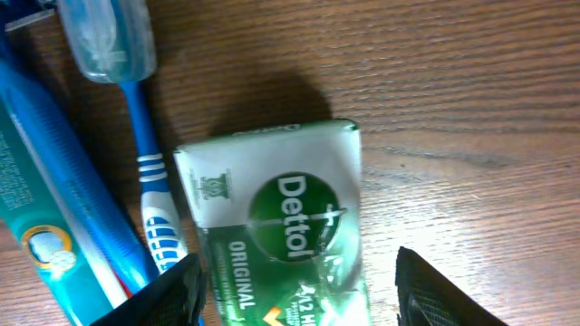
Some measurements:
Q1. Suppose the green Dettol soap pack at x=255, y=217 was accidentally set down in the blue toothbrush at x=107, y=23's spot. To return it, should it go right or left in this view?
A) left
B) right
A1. B

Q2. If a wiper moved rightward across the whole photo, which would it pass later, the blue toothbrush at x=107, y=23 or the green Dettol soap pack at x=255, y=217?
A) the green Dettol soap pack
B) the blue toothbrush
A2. A

